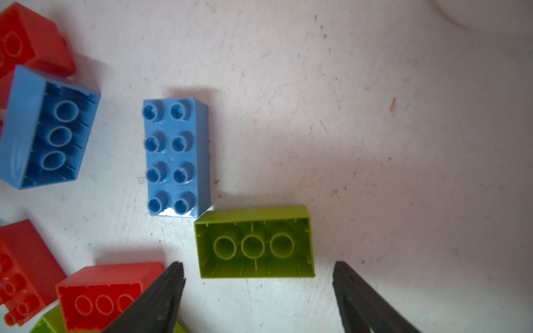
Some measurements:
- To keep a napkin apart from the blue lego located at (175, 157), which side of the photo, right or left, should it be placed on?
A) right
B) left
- A)
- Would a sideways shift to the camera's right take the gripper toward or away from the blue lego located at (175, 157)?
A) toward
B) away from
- B)
